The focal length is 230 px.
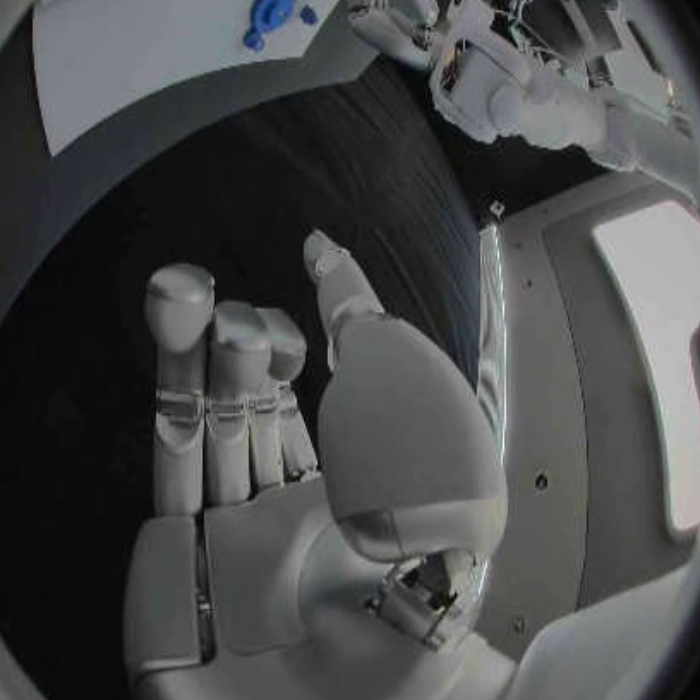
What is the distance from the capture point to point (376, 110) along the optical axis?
1.273 m

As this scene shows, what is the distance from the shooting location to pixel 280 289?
2.106 feet

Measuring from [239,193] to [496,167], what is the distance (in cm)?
288.4

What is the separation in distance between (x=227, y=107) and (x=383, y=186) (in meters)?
1.046

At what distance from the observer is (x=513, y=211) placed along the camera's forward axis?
2.335 metres

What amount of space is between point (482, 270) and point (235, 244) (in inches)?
98.04

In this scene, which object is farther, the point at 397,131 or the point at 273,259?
the point at 397,131

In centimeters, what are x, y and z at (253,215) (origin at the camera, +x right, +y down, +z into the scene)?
(-28.0, -32.2, 59.9)

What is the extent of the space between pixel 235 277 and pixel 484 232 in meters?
3.058

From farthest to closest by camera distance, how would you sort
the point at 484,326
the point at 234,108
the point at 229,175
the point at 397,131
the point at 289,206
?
the point at 484,326, the point at 397,131, the point at 289,206, the point at 229,175, the point at 234,108

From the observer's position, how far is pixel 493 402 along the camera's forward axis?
4.962 ft

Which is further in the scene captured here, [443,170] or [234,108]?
[443,170]

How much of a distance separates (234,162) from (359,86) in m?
1.238

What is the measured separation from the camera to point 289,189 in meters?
0.704

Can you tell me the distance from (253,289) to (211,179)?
0.292 m

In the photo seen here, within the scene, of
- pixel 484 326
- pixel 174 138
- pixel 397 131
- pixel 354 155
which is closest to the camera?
pixel 174 138

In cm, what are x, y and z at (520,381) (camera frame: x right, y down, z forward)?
(127.1, 18.9, 147.4)

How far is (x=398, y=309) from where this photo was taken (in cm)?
105.1

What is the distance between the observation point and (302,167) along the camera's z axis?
2.490 ft

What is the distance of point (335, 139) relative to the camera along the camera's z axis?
918mm

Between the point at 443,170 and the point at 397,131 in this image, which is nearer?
the point at 397,131

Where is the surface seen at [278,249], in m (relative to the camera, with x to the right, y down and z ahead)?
(-0.212, -0.245, 0.652)

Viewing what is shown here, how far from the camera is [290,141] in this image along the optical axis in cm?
73.2
